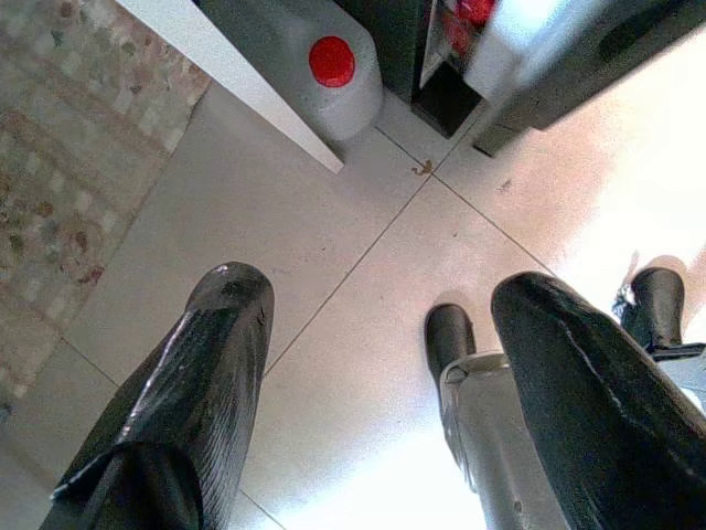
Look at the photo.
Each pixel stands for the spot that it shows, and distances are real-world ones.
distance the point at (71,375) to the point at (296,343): 15.4in
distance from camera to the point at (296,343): 26.7in
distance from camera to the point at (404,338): 26.1in
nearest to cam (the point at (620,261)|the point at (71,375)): The point at (620,261)
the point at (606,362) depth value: 2.6in
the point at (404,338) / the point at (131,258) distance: 17.6in
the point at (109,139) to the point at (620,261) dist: 30.7in
